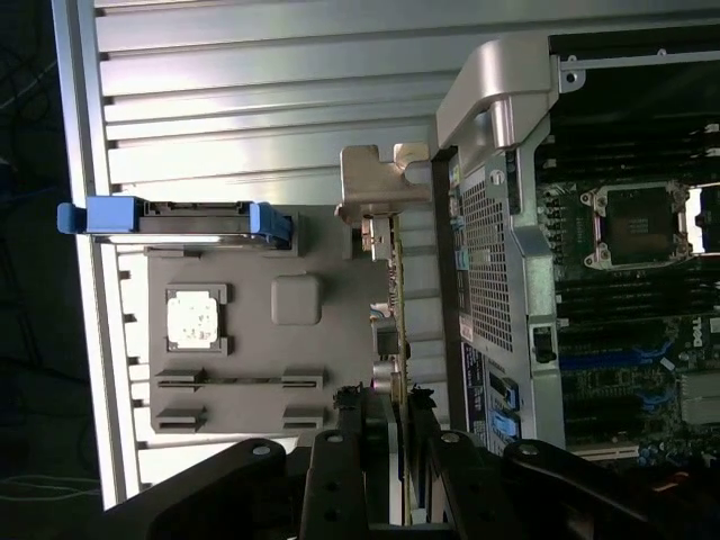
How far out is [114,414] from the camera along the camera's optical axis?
41.1 cm

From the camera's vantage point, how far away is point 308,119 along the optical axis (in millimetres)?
404

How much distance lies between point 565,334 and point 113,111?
45.7 cm

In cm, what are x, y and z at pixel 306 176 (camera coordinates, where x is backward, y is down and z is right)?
(-40.6, -9.1, -4.8)

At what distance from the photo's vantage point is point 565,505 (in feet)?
0.308

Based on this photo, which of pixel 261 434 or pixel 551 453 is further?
pixel 261 434

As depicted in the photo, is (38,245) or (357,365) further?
(38,245)

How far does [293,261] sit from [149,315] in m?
0.140

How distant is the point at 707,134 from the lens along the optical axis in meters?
0.377

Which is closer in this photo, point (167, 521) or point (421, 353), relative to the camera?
point (167, 521)

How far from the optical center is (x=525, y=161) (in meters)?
0.254

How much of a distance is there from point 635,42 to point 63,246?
4.599 ft

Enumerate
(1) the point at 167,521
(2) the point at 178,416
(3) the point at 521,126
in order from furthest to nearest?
(2) the point at 178,416, (3) the point at 521,126, (1) the point at 167,521

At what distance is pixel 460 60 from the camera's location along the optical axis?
15.80 inches

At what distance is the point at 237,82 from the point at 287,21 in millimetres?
71

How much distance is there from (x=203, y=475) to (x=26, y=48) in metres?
1.606

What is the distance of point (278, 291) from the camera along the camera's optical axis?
263 mm

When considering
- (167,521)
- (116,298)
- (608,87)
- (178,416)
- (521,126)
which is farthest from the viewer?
(116,298)

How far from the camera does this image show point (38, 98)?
1237mm

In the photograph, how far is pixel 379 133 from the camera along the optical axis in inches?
15.93

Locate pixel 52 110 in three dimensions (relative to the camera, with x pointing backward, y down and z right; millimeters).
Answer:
(-1236, -465, -865)

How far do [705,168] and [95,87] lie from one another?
55.6cm

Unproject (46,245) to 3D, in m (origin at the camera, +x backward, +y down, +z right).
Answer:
(-1.237, -0.084, -0.882)
